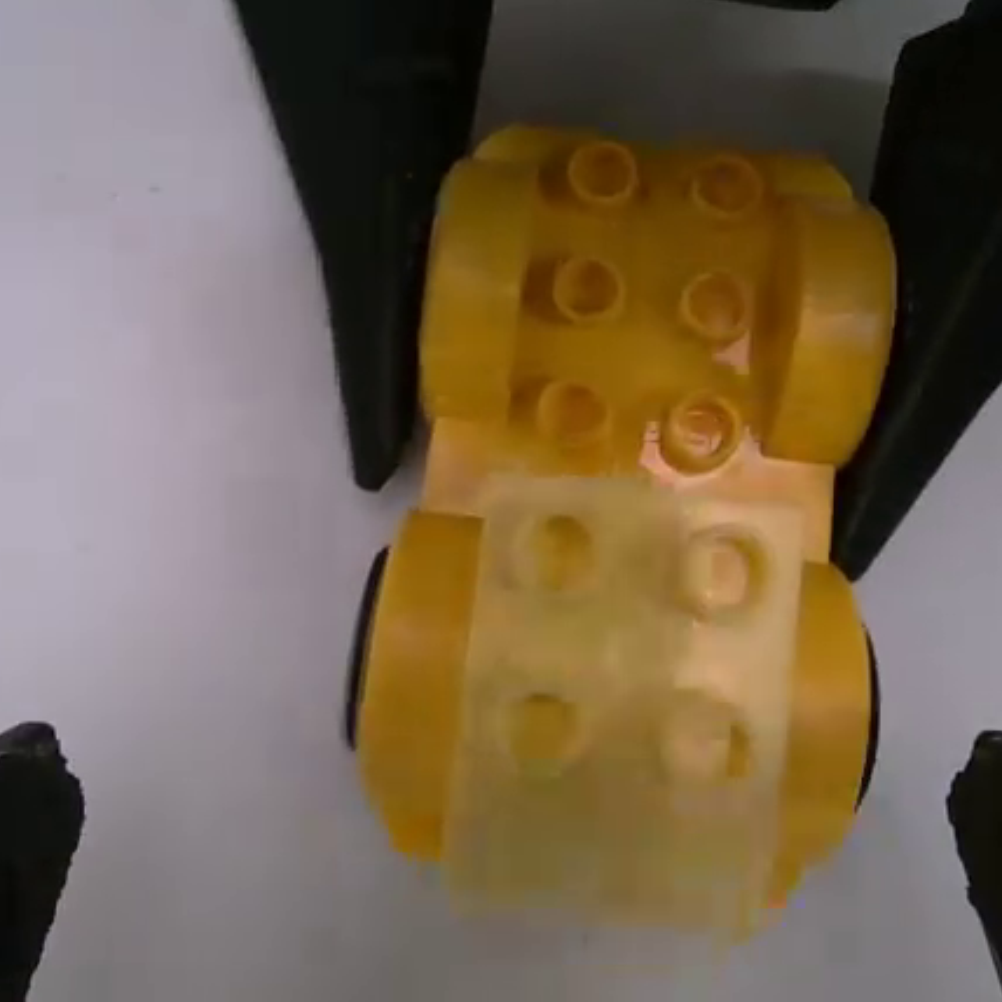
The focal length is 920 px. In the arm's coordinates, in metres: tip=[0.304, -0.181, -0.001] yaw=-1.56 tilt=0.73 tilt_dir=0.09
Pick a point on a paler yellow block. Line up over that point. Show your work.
Paler yellow block: at (626, 689)
Going straight down, the gripper lands at: (512, 780)
Offset right in the image ≈ 0.012 m
Offset up in the image ≈ 0.010 m
Image right, in the arm's axes = (cos(yaw), sin(yaw)) = (cos(-1.56), sin(-1.56)) = (0.011, -1.000)
Image up, in the arm's axes = (-sin(yaw), cos(yaw)) = (1.000, 0.011)
Move = offset right × image right + offset up × image up = 0.012 × (0.011, -1.000) + 0.010 × (1.000, 0.011) = (0.010, -0.012) m
New position = tip + move = (0.304, -0.181) + (0.010, -0.012) = (0.314, -0.193) m
Distance to move = √(0.010² + (-0.012)²) = 0.016 m
Already lined up (within 0.02 m)? 0.016 < 0.02, so yes
